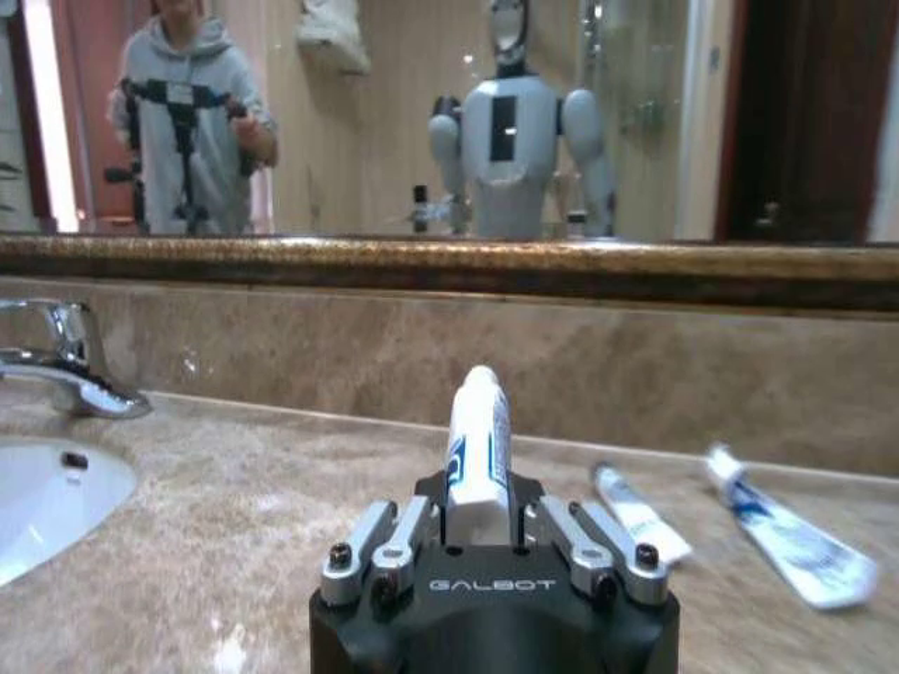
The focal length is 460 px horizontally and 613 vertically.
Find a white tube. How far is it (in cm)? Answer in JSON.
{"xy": [638, 518], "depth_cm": 38.1}
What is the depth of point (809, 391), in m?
0.473
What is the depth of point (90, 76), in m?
2.162
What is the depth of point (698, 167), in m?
1.943
